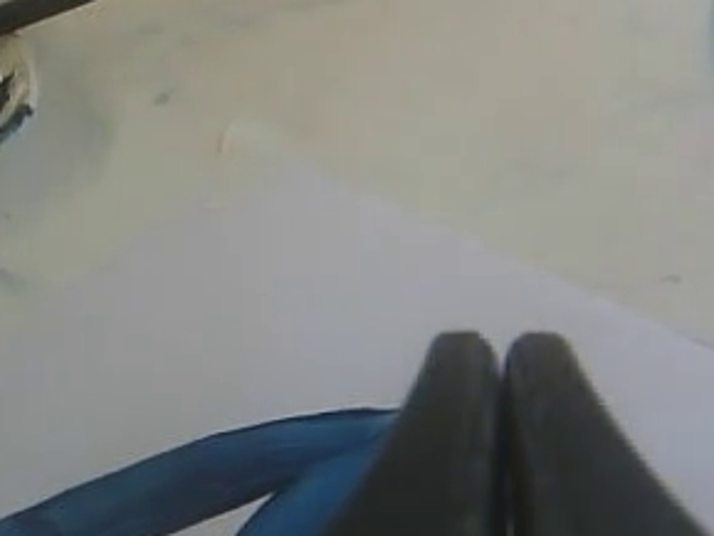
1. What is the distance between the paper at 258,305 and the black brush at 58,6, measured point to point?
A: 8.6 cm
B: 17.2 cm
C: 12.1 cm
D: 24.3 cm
B
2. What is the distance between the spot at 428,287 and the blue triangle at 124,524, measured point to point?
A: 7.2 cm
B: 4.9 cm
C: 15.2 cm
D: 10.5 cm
D
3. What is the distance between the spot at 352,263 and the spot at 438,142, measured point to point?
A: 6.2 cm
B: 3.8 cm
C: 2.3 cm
A
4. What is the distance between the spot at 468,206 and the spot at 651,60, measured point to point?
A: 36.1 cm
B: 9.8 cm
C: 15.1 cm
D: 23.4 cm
B
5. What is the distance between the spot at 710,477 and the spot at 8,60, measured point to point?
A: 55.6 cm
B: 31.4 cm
B
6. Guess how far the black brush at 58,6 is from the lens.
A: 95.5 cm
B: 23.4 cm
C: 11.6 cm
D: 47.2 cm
D
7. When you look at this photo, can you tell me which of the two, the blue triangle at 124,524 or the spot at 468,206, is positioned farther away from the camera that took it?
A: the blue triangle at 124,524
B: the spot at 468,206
B
